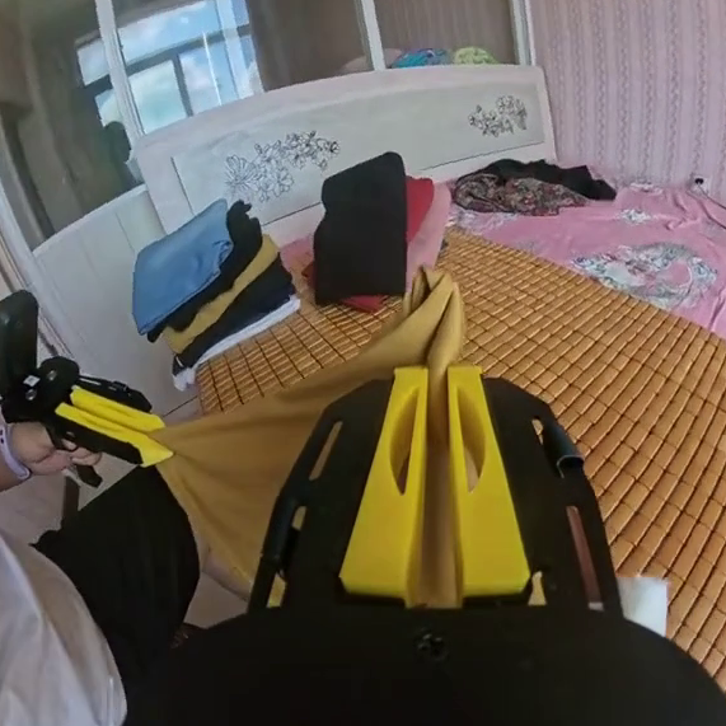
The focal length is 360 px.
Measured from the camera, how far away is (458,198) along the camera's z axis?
116.2cm

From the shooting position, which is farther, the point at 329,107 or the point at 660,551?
the point at 329,107

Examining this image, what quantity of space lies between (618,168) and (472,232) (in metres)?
1.089

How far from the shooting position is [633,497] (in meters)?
0.315

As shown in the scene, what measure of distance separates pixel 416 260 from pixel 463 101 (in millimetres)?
1038

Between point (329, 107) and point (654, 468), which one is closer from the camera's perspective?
point (654, 468)

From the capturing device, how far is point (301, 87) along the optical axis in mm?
995

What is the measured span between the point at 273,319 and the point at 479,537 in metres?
0.789

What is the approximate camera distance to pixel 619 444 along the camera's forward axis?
375mm

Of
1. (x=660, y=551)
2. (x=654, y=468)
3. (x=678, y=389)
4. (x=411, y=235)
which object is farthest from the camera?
(x=411, y=235)

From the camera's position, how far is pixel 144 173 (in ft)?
3.009

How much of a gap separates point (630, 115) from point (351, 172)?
142.9 cm

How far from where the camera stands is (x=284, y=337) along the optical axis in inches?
29.87

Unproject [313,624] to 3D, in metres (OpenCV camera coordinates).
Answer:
(-0.010, 0.041, 0.048)

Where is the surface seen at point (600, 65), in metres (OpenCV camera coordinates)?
(1.007, -1.401, 1.041)

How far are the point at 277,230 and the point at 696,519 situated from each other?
128.6cm

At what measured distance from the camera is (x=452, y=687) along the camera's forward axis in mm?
37

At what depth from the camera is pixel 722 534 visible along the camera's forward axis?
23.1cm

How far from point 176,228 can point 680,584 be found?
1392 millimetres

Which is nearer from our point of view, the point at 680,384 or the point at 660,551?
the point at 660,551

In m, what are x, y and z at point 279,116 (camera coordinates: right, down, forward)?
(-0.308, -0.797, 1.010)

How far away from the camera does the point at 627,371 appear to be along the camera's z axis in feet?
1.473

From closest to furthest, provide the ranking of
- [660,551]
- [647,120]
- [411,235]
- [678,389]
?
[660,551] < [678,389] < [411,235] < [647,120]
